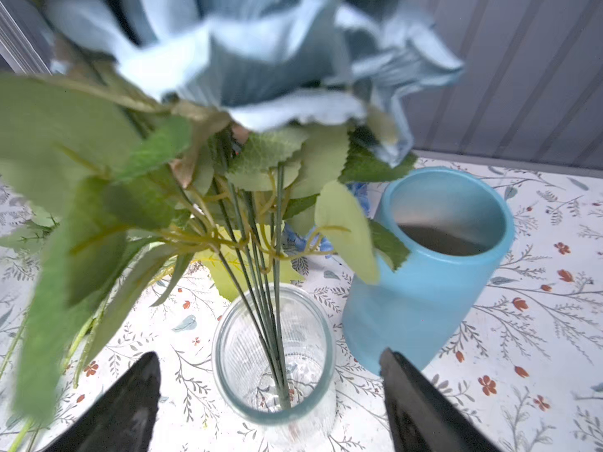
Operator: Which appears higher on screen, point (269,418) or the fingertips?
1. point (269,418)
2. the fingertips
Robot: 2
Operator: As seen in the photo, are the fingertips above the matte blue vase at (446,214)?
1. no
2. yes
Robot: 1
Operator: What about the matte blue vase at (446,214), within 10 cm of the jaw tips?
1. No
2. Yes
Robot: 1
